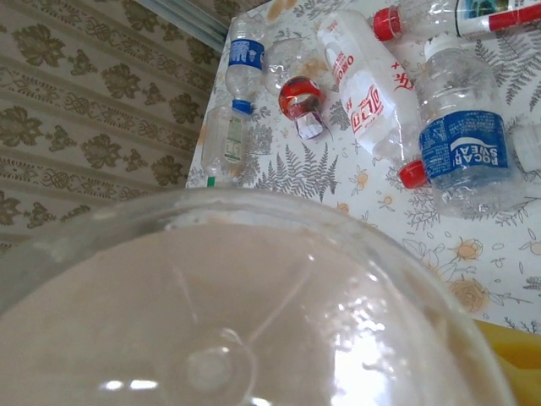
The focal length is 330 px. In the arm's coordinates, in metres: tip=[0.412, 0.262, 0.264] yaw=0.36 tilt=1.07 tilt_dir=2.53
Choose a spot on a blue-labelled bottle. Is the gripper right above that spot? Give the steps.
Blue-labelled bottle: at (472, 171)
Spot straight below the gripper: (504, 325)
Error right in the picture ~ 0.018 m, ignoring height (the point only appears left of the landing spot because of the viewpoint)
Error up in the picture ~ 0.104 m
Picture right, in the arm's axes = (cos(yaw), sin(yaw)) = (cos(0.36), sin(0.36)) = (0.936, 0.352)
Picture up, in the arm's axes = (-sin(yaw), cos(yaw)) = (-0.352, 0.936)
Move = error right * picture right + error up * picture up = 0.018 * (0.936, 0.352) + 0.104 * (-0.352, 0.936) = (-0.020, 0.104) m
Goal = tip + move = (0.412, 0.262) + (-0.020, 0.104) = (0.392, 0.366) m
Distance to move = sqrt((-0.020)**2 + 0.104**2) = 0.106 m
Lined up (within 0.02 m)? 0.106 >= 0.02, so no
